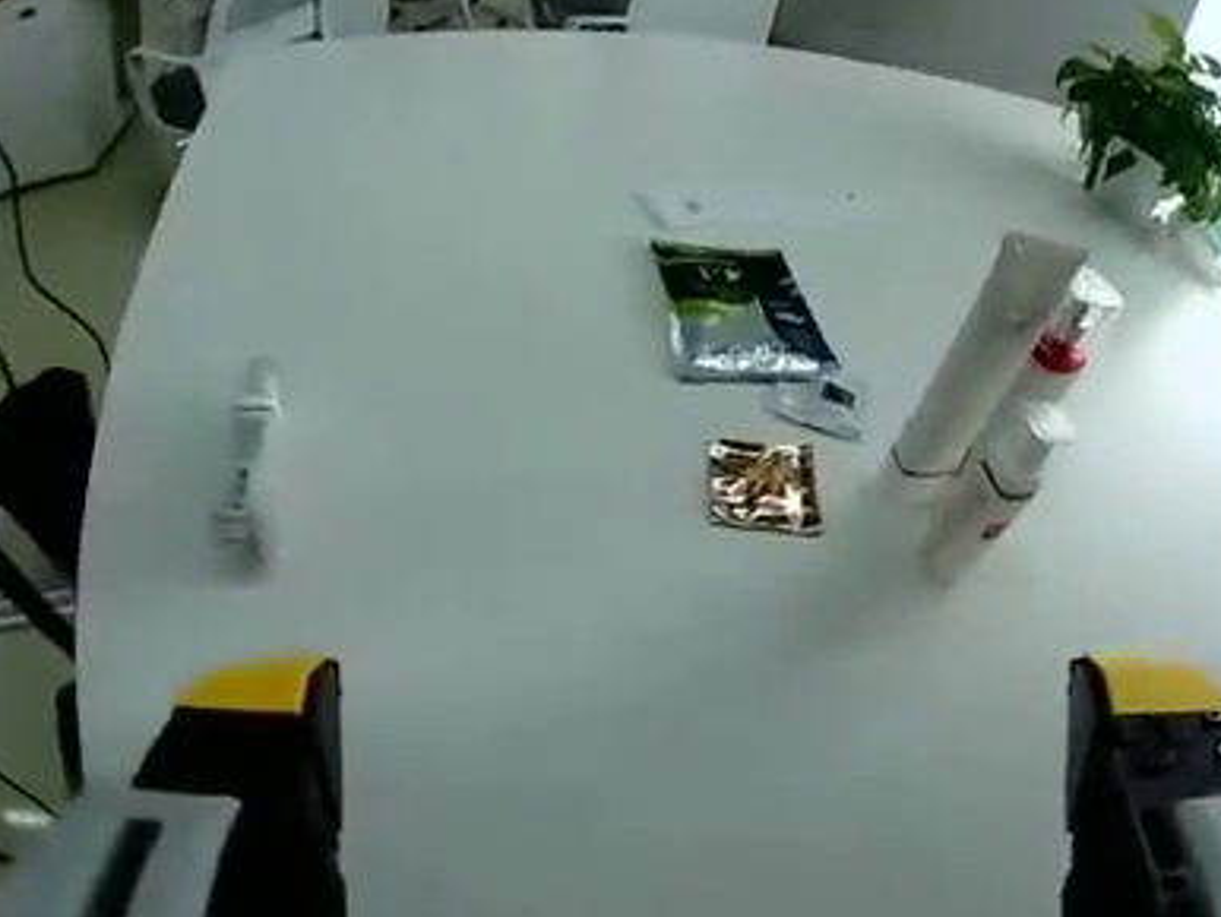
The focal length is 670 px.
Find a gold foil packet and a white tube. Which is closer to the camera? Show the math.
Gold foil packet: at (757, 485), depth ≈ 37.7 cm
White tube: at (1032, 273), depth ≈ 28.3 cm
Compare the depths: 28.3 < 37.7
Closer: white tube
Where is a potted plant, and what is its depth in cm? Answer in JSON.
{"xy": [1159, 121], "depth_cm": 82.9}
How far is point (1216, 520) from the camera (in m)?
0.448
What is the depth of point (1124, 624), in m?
0.352
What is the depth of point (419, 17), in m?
2.655
